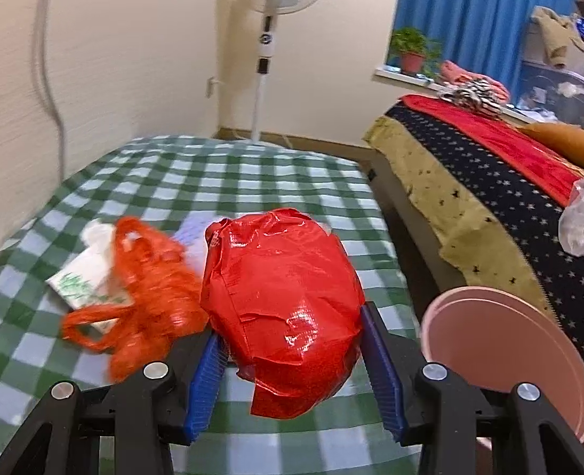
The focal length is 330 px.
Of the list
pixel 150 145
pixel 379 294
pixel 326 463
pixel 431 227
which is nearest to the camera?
pixel 326 463

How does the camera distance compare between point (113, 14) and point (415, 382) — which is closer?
point (415, 382)

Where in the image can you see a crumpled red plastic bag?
[284, 300]

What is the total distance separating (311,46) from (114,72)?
1140 millimetres

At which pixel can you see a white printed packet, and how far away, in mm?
(84, 284), 235 mm

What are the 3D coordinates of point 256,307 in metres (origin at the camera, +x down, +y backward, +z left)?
(0.021, -0.097, 0.011)

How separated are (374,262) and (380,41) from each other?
4.705 ft

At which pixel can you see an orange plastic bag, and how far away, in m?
[148, 305], 0.203 m

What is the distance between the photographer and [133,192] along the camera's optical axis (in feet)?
1.378

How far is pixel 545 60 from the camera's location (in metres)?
1.522

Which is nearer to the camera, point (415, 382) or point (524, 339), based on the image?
point (415, 382)

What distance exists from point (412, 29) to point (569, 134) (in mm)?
1233

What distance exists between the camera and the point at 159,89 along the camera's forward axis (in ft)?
2.352

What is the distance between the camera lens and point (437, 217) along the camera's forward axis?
705mm

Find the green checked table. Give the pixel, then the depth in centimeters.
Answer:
[244, 177], 52.6 centimeters

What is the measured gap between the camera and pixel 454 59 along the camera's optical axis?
1869 mm

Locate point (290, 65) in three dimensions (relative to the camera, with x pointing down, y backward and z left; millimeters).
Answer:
(-811, -1406, 7)

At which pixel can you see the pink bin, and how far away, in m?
[511,348], 0.363 m

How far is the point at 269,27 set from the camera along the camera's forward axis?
3.739 feet

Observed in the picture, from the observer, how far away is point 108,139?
0.520 meters

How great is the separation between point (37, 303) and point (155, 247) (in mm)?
133

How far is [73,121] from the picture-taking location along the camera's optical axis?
0.393 meters
